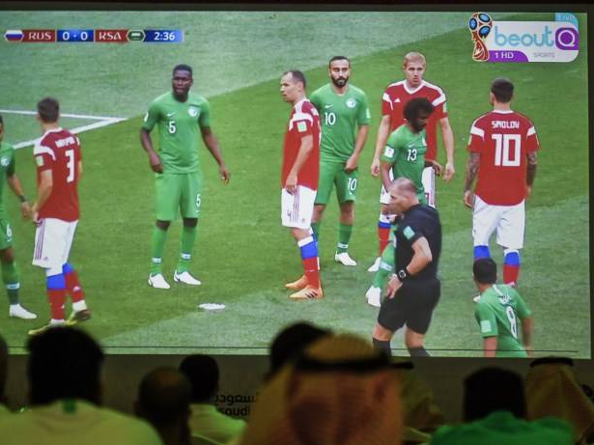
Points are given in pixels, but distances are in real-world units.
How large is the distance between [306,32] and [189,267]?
180 centimetres

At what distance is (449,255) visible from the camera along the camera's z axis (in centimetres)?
1485

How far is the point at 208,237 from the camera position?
1497cm

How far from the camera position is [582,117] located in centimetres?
1497

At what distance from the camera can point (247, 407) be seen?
14.7 metres

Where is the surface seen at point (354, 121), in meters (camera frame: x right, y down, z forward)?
(0.40, -0.70, 15.08)

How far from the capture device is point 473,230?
14.9m

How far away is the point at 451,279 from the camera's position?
14856mm

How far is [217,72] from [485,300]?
240 centimetres

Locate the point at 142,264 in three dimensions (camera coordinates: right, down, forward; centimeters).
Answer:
(-106, 28, 1501)

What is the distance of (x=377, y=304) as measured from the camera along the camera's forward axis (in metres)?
14.8

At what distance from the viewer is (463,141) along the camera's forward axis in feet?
49.3

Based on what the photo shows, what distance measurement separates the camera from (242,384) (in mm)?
14763

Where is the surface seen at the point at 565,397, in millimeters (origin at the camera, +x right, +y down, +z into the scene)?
(1130, 735, 9223)

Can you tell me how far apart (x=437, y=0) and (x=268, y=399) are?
12694 mm

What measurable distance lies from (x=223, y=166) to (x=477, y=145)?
175 cm

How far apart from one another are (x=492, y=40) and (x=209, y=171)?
2.13m

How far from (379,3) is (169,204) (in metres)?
1.98
